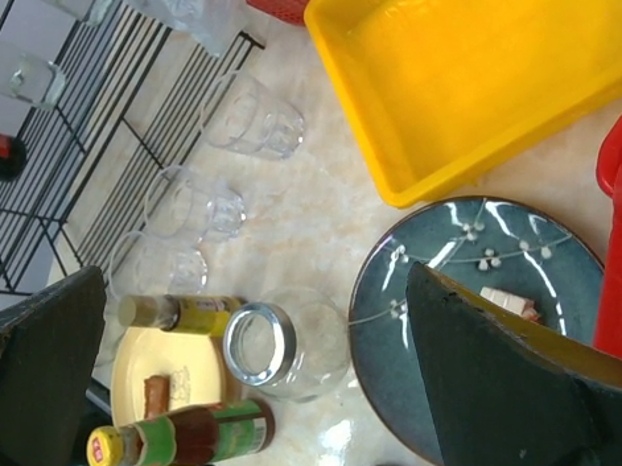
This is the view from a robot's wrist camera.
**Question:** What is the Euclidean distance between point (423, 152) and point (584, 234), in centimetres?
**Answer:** approx. 15.1cm

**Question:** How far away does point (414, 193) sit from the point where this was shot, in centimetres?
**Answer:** approx. 42.3cm

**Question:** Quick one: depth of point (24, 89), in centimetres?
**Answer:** approx. 60.9cm

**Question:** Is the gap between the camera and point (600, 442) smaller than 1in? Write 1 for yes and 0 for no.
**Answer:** 0

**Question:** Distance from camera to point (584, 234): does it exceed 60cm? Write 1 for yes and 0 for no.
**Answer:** 0

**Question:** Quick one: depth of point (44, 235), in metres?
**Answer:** approx. 0.859m

